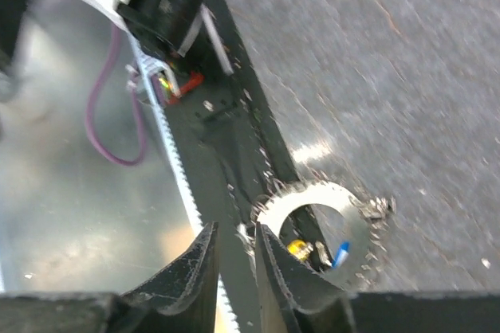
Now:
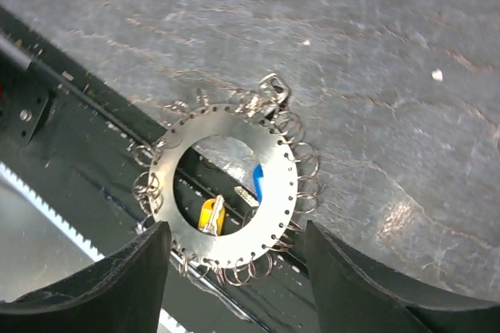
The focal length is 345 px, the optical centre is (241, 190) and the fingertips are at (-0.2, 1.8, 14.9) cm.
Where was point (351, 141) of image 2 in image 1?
[411, 265]
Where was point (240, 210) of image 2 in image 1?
[312, 259]
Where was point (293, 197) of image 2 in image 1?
[357, 275]
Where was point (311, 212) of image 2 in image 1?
[362, 289]
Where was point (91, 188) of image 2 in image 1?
[223, 181]
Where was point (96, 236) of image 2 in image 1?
[205, 213]
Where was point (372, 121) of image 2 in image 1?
[431, 262]
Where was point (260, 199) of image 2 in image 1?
[334, 263]
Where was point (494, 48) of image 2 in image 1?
out of view
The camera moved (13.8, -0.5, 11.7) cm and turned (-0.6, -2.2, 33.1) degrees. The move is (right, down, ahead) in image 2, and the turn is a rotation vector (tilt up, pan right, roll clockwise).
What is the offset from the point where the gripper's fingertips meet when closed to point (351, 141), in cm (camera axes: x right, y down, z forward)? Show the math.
Same point in image 1: (411, 265)
Lens distortion: small
Corrected for the turn = (411, 265) rotated by (0.6, 2.2, -33.1) degrees = (440, 152)
Disparity in x = 440 - 351 = 89 px
Pixels from centre = 440 - 241 = 199 px
Depth = (focal length · move right - pixels from centre · move ahead) / disparity = (345 · 13.8 - 199 · 11.7) / 89 = (4761 - 2328.3) / 89 = 2432.7 / 89 = 27.3 cm
Right of the camera = (x - centre x) · depth / focal length = (351 - 241) · 27.3 / 345 = 8.7 cm
Down from the camera = (y - centre y) · depth / focal length = (141 - 190) · 27.3 / 345 = -3.9 cm
From the fingertips = (right, down, depth) - fingertips = (8.7, -3.9, 27.3) - (-0.2, 1.8, 14.9) = (8.9, -5.7, 12.4) cm
Between the fingers? no
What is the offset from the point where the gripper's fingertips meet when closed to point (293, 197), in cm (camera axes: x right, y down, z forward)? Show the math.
Same point in image 1: (357, 275)
Lens distortion: small
Corrected for the turn = (357, 275) rotated by (0.6, 2.2, -33.1) degrees = (398, 191)
Disparity in x = 398 - 293 = 105 px
Pixels from centre = 398 - 241 = 157 px
Depth = (focal length · move right - pixels from centre · move ahead) / disparity = (345 · 13.8 - 157 · 11.7) / 105 = (4761 - 1836.9) / 105 = 2924.1 / 105 = 27.8 cm
Right of the camera = (x - centre x) · depth / focal length = (293 - 241) · 27.8 / 345 = 4.2 cm
Down from the camera = (y - centre y) · depth / focal length = (197 - 190) · 27.8 / 345 = 0.6 cm
From the fingertips = (right, down, depth) - fingertips = (4.2, 0.6, 27.8) - (-0.2, 1.8, 14.9) = (4.4, -1.2, 12.9) cm
Between the fingers? no
